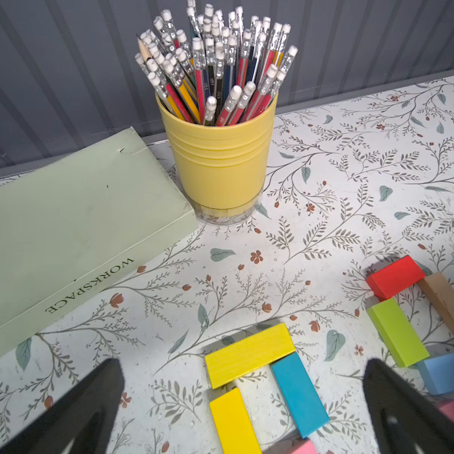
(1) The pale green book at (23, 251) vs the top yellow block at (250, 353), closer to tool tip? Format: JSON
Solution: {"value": "top yellow block"}
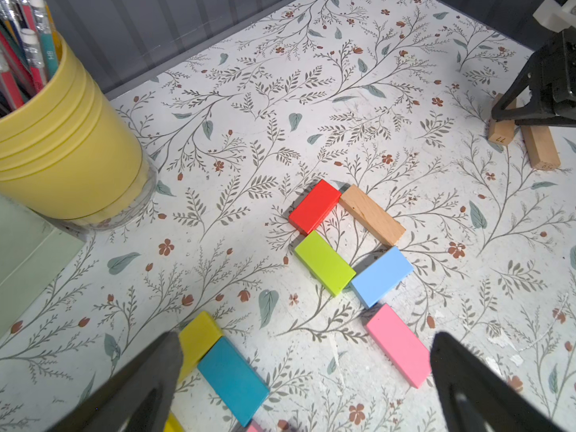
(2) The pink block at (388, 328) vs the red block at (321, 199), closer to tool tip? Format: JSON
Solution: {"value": "pink block"}
